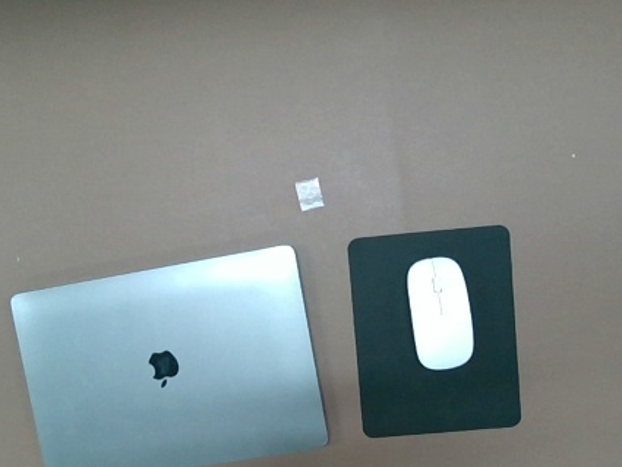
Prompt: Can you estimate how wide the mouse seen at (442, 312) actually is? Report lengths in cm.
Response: about 5.9 cm

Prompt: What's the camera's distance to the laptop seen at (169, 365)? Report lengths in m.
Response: about 0.585 m

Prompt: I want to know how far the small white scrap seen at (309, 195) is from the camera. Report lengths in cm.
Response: about 57.6 cm

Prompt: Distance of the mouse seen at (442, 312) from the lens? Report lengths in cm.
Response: about 57.7 cm

